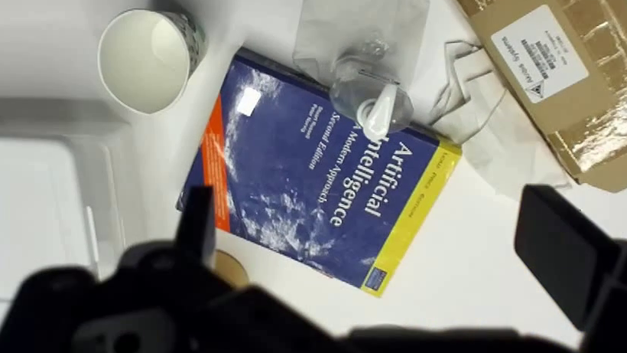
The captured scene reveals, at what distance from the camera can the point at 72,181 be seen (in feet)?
1.605

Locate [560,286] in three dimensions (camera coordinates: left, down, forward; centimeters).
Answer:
(-6.0, 2.7, 14.5)

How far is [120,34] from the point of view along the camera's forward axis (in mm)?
511

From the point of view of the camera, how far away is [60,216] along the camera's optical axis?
1.662 feet

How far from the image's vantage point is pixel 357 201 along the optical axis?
1.905ft

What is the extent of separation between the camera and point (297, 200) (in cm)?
58.5

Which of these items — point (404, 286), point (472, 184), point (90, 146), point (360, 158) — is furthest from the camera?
point (404, 286)

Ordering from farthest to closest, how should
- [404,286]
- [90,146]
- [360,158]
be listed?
[404,286] → [360,158] → [90,146]

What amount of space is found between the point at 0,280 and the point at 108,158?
0.173m

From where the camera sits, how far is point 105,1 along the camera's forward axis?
22.13 inches

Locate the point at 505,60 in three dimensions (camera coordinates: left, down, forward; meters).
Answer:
(-0.170, -0.105, 0.517)

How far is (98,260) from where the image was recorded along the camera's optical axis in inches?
20.99

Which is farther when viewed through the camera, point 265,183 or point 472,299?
point 472,299

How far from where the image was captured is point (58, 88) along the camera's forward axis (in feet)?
1.955

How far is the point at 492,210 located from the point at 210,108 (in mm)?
322

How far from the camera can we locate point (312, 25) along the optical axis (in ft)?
1.865

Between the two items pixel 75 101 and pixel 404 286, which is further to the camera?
pixel 404 286

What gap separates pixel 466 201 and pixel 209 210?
0.518 metres

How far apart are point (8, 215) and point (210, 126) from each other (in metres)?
0.210

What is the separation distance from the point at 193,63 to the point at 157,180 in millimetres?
185

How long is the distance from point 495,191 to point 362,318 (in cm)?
21.7

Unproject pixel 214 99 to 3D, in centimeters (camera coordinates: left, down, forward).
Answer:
(10.7, -8.3, 59.5)

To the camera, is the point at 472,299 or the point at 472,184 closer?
the point at 472,184
